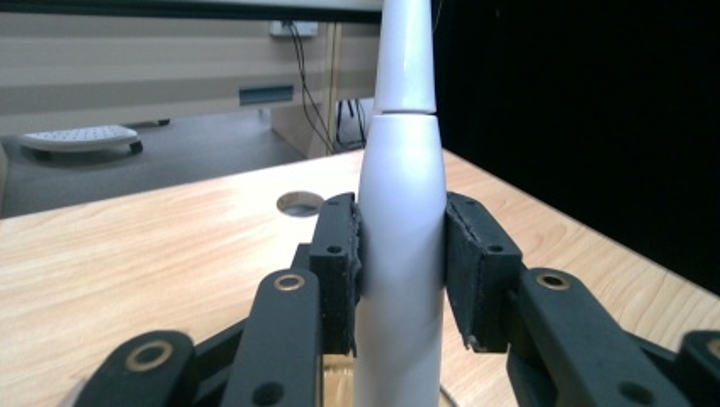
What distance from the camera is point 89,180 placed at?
1470mm

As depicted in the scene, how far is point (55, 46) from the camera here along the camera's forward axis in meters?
0.995

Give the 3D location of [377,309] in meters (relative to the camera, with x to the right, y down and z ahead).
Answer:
(0.004, 0.026, 0.092)

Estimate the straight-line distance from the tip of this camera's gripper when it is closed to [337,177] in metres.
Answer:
0.319

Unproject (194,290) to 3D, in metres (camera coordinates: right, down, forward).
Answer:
(-0.119, 0.062, 0.263)

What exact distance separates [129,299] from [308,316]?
0.808ft

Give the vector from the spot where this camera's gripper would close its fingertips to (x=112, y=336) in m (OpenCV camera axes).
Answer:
(-0.162, 0.075, 0.112)

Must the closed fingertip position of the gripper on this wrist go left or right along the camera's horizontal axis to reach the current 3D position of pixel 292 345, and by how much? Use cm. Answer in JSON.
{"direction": "left", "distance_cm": 2.0}

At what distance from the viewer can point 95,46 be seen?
104.2 cm

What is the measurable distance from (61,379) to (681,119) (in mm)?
1078

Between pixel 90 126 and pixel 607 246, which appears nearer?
pixel 607 246

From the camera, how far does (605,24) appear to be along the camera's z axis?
2.969ft

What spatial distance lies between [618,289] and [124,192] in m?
1.594

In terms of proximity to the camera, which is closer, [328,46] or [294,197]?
[294,197]

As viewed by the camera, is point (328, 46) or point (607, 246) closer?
point (607, 246)

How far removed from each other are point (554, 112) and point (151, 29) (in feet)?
3.994

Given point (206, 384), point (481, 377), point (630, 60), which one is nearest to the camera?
point (206, 384)

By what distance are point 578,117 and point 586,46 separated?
0.599ft

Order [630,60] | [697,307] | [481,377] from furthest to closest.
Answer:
[630,60]
[697,307]
[481,377]

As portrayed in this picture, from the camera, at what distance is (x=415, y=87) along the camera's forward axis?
0.304 ft

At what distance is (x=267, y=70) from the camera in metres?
1.355

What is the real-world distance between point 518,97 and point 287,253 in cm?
111.3

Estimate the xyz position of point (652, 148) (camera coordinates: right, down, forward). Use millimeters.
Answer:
(680, -129, 849)

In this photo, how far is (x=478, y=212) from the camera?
91 millimetres

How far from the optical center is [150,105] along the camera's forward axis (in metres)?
1.203

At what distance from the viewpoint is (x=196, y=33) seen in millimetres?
1164

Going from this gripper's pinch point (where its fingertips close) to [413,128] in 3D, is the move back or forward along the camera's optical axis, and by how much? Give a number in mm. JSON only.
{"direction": "back", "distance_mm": 22}
